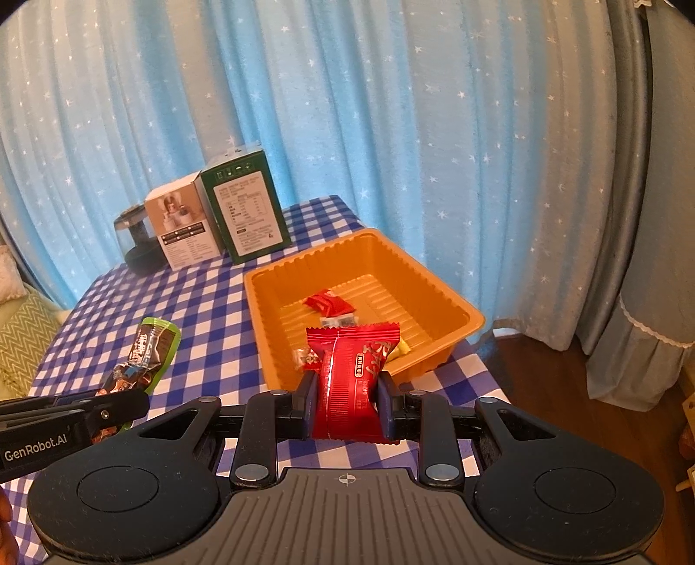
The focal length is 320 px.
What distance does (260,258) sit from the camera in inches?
24.79

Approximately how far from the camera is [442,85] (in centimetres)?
67.4

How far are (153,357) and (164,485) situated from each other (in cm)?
16.2

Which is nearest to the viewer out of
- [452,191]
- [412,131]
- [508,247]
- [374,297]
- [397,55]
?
[374,297]

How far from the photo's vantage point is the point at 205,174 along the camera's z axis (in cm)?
52.0

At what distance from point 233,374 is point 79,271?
127.3 centimetres

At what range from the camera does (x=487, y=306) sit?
3.758 ft

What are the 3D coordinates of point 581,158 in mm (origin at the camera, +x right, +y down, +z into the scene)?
(722, -437, 733)

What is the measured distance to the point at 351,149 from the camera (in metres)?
0.84

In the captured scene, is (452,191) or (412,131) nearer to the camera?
(412,131)

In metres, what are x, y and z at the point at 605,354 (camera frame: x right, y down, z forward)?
(0.968, 0.199, 0.919)

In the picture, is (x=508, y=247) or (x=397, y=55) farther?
(x=508, y=247)

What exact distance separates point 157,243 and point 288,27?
24.72 inches

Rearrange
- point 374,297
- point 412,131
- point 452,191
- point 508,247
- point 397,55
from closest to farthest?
point 374,297 < point 397,55 < point 412,131 < point 452,191 < point 508,247

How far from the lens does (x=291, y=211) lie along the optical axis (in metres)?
0.82

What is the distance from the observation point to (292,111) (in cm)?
72.4

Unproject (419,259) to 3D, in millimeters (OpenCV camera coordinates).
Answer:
(235, -134, 1024)

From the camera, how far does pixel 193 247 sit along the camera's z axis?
66.9 cm

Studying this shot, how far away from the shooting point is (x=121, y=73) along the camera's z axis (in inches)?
23.74

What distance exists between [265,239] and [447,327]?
41.3 cm

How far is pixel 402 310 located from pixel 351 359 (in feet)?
0.98

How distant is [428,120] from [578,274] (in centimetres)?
74.4

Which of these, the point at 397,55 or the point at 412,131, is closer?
the point at 397,55
